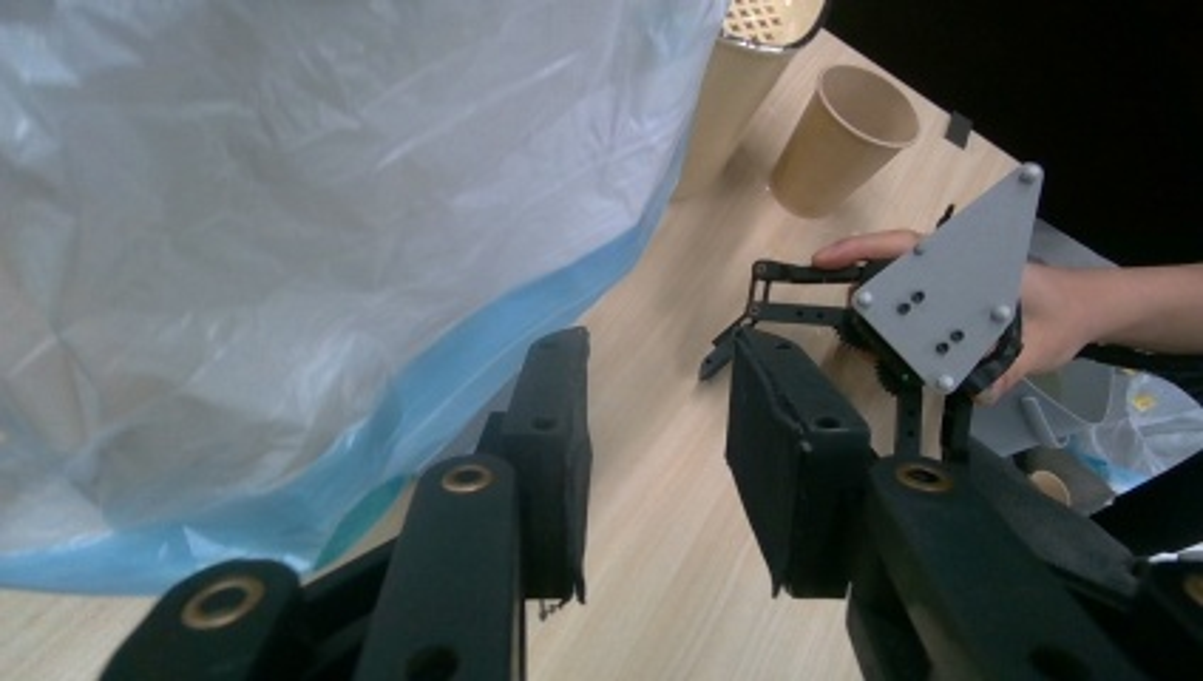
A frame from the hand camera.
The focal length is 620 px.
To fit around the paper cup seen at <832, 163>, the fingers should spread 0.057 metres.
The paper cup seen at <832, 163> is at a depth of 0.393 metres.
